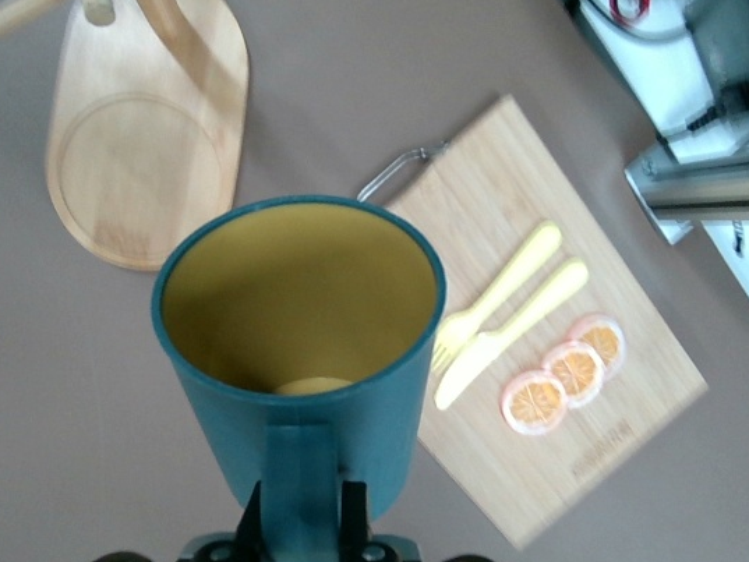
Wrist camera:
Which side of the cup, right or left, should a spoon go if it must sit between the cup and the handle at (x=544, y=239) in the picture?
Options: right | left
right
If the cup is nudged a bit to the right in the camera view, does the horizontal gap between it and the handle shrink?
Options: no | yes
yes
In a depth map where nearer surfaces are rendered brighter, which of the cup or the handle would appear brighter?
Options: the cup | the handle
the cup
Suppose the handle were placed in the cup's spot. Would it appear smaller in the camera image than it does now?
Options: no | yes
no
